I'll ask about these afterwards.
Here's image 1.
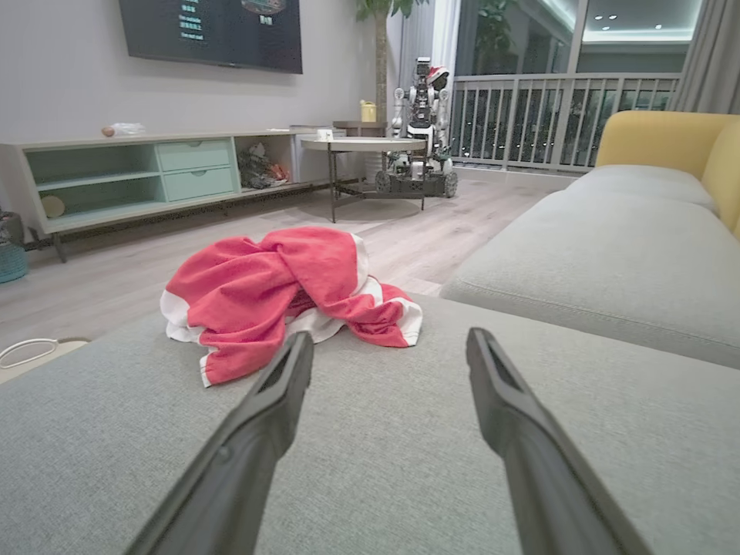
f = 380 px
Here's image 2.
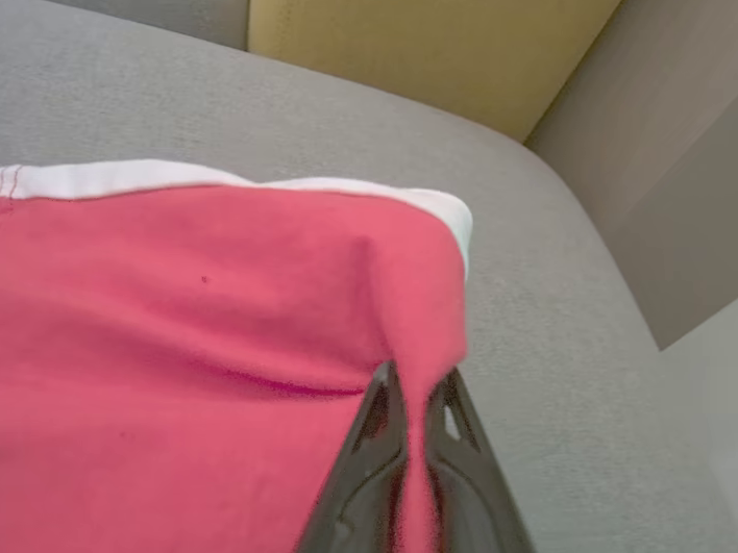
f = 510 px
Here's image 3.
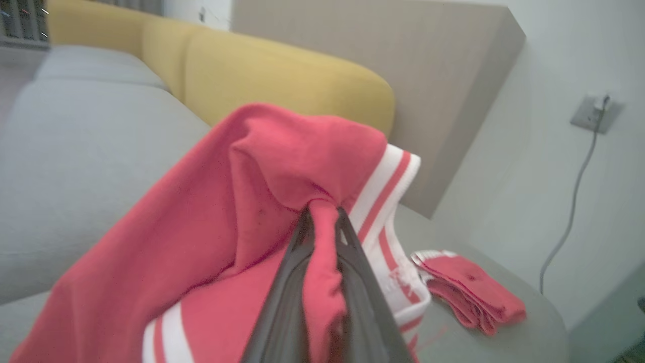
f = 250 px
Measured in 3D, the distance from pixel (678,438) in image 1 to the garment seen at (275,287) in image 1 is 0.358 m.
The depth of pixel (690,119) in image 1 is 1.963 m.
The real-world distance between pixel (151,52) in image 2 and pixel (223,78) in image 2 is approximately 0.046 m.
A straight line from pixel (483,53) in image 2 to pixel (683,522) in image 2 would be 0.382 m long.
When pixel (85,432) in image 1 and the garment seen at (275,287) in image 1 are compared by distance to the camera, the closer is pixel (85,432) in image 1.
